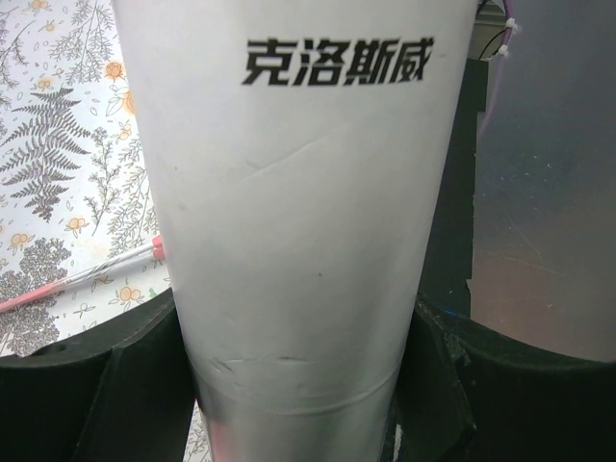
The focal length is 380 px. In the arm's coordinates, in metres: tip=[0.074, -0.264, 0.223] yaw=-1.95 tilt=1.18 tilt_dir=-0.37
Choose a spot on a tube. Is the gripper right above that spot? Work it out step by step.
Tube: pixel (295, 119)
Going straight down, the gripper lands at: (296, 280)
Offset right in the picture ≈ 0.003 m
Offset up in the picture ≈ 0.003 m
Picture right, in the arm's axes = (cos(yaw), sin(yaw)) = (cos(-1.95), sin(-1.95)) = (-0.370, -0.929)
Picture up, in the arm's axes = (-sin(yaw), cos(yaw)) = (0.929, -0.370)
Move = offset right × picture right + offset up × picture up = 0.003 × (-0.370, -0.929) + 0.003 × (0.929, -0.370) = (0.002, -0.004) m
Target = tip + move = (0.074, -0.264) + (0.002, -0.004) = (0.076, -0.268) m
Distance to move = √(0.002² + (-0.004)²) = 0.004 m
Lined up (within 0.02 m)? 0.004 < 0.02, so yes
